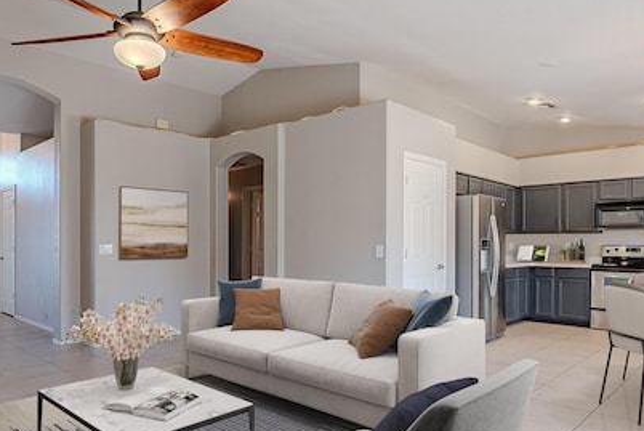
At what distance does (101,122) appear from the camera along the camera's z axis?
5556 mm

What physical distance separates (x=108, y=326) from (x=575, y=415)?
320cm

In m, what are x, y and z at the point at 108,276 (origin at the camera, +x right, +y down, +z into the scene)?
(-2.56, 0.73, 5.54)

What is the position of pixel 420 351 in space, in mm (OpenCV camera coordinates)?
(543, 768, 2739)

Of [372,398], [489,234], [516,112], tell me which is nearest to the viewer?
[372,398]

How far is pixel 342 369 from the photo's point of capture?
301 cm

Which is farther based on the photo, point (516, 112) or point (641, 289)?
point (516, 112)

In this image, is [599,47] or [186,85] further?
[186,85]

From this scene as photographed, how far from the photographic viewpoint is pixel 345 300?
3846mm

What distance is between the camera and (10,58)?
5.07 metres

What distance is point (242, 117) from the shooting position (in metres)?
6.91

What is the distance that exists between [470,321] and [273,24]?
3.42m

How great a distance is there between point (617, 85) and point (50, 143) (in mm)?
6852

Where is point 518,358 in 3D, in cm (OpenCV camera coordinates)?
(201, 149, 516)

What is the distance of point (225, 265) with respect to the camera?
262 inches

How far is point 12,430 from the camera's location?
2.86m

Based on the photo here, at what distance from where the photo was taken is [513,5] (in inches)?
162

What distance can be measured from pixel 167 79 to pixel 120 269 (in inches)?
105

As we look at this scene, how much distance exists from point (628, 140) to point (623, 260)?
177 cm

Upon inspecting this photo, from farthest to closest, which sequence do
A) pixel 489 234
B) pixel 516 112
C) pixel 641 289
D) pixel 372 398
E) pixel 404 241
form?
pixel 516 112, pixel 489 234, pixel 404 241, pixel 641 289, pixel 372 398

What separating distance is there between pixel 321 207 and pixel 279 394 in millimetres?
2565

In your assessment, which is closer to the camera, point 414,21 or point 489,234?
point 414,21

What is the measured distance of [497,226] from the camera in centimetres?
637
